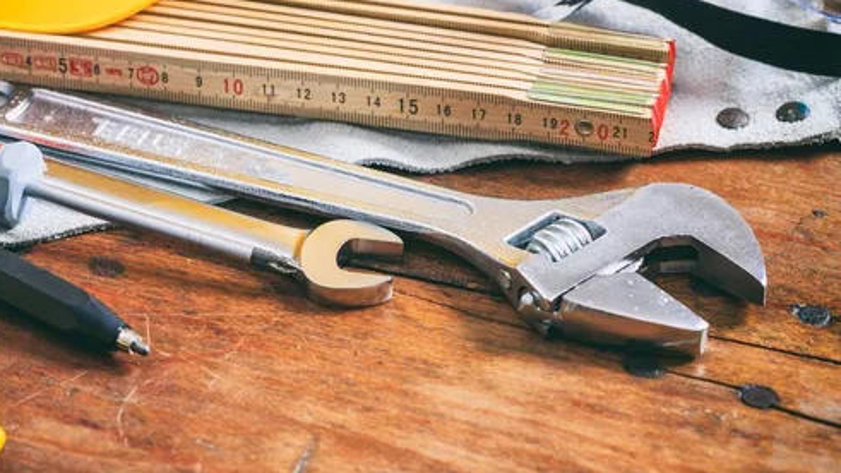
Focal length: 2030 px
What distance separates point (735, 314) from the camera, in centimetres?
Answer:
around 51.3cm
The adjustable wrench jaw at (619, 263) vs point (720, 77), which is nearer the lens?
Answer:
the adjustable wrench jaw at (619, 263)
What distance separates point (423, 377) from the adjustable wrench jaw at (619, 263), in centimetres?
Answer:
around 6.0cm
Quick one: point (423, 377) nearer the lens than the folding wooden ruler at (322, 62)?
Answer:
yes
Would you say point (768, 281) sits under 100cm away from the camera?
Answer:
yes
